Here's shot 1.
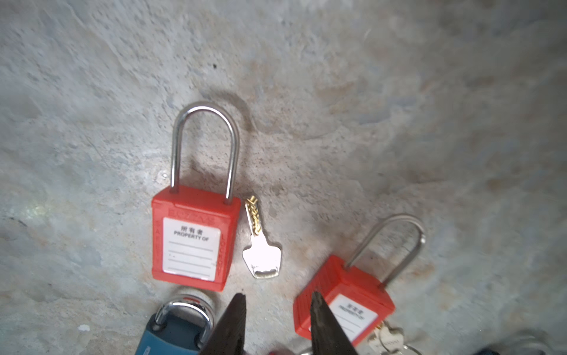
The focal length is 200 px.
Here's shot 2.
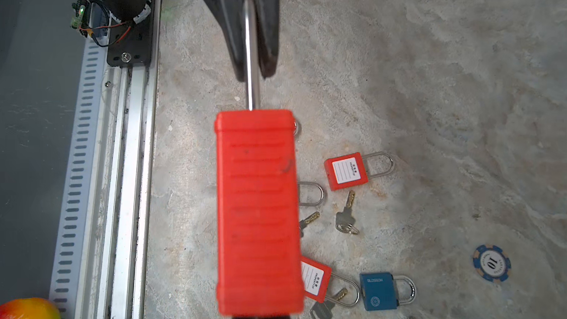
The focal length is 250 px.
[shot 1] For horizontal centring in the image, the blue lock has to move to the right.
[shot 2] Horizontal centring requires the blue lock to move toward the left.
